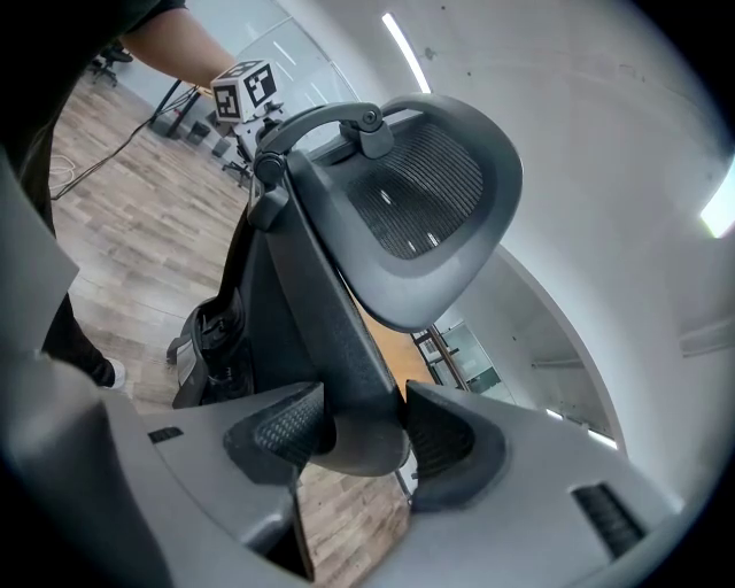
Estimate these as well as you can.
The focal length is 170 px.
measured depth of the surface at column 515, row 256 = 59.5 inches
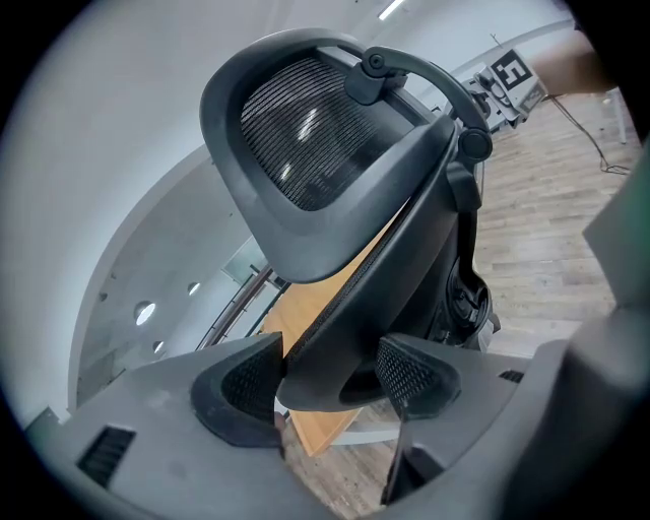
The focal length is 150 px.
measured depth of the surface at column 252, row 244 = 272.2 inches
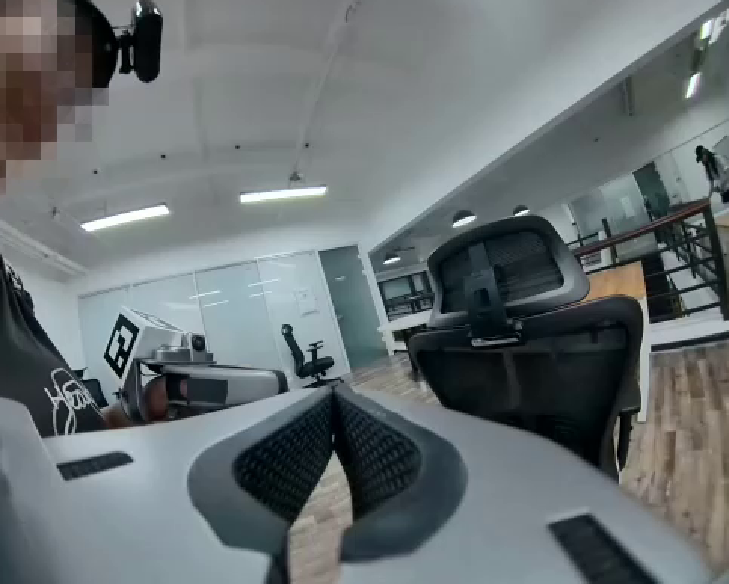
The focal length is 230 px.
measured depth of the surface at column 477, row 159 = 90.3 inches
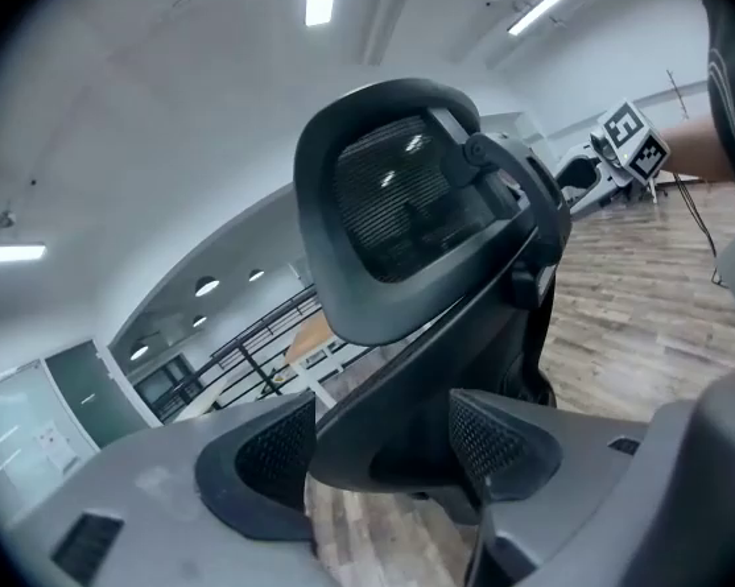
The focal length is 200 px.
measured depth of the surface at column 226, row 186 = 75.2 inches
